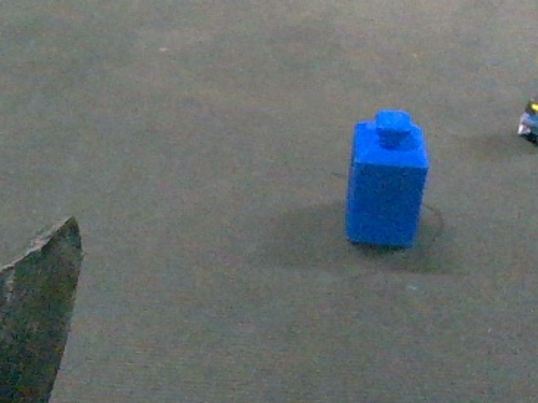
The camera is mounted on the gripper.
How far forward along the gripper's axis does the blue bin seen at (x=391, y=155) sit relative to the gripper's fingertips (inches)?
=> Still 9.4 in.
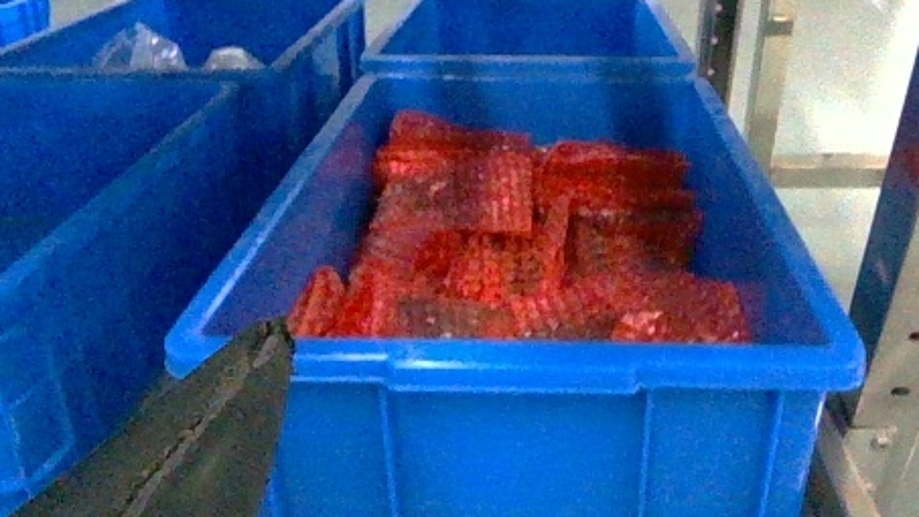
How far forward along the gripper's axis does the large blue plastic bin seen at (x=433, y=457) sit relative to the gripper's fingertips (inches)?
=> Still 8.1 in.
